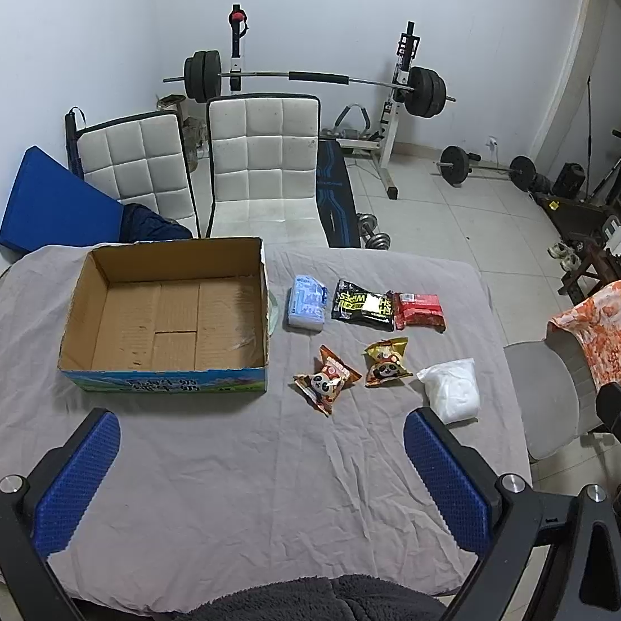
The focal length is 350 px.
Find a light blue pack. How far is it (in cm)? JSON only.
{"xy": [307, 305], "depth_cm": 62.1}
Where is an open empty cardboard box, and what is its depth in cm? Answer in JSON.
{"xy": [167, 320], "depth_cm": 63.8}
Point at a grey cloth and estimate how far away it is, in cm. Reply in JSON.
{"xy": [259, 489], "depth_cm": 47.0}
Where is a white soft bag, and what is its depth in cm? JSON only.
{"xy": [453, 388], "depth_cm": 50.8}
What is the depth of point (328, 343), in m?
0.615
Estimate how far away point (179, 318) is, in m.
0.640
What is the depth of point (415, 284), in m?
0.685
